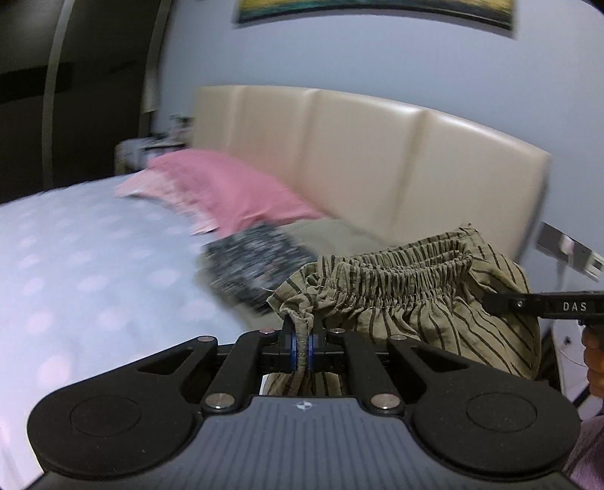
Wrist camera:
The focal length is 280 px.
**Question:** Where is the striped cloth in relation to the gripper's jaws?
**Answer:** Held between the jaws

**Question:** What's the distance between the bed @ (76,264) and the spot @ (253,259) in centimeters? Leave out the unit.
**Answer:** 48

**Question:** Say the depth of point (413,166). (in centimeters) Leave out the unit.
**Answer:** 86

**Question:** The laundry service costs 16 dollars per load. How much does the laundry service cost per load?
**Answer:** It costs 16 dollars per load.

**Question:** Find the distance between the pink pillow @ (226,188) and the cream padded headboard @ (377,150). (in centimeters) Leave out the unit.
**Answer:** 53

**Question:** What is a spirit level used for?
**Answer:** It is used to check whether a surface is perfectly horizontal or vertical.

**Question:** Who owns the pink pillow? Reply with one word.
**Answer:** Unknown

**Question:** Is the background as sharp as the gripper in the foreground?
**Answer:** No, the background looks blurrier than the gripper.

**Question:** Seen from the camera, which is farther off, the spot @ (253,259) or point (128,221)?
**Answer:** point (128,221)

